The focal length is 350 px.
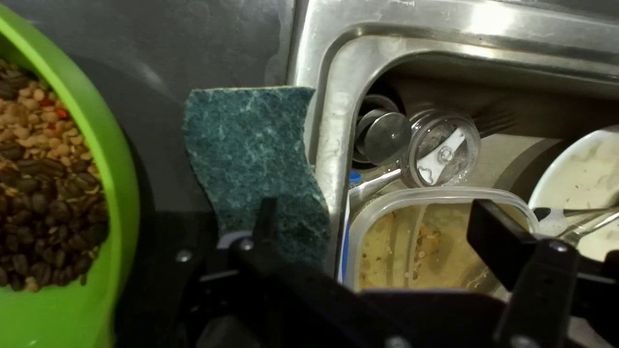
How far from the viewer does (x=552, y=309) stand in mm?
81

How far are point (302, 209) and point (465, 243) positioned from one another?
0.267 meters

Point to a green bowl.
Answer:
(116, 165)

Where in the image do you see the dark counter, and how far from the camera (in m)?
(231, 38), 0.198 m

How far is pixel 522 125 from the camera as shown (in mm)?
390

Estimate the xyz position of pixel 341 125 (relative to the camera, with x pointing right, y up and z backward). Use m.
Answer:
(0.020, 0.030, -0.219)

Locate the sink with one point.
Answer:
(333, 125)

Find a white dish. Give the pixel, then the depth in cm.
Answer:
(563, 165), 38.2 cm

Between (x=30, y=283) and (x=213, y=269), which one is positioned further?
(x=30, y=283)

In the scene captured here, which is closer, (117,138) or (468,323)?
(468,323)

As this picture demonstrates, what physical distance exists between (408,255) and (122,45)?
0.302 metres

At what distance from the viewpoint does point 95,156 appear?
11.7 centimetres

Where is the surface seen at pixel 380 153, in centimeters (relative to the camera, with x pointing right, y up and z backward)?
(6.5, 1.9, -32.7)

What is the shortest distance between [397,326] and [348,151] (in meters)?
0.158

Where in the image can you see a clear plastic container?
(425, 195)

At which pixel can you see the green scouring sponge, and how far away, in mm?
(251, 135), 190 mm

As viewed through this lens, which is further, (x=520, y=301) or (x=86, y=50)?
(x=86, y=50)

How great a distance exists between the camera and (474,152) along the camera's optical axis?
0.378m

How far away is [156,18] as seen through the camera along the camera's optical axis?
0.622 ft

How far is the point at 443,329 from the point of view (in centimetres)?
8.3

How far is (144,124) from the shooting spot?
0.650ft

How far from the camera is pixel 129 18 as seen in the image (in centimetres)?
18.7

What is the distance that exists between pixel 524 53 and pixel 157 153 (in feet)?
0.783
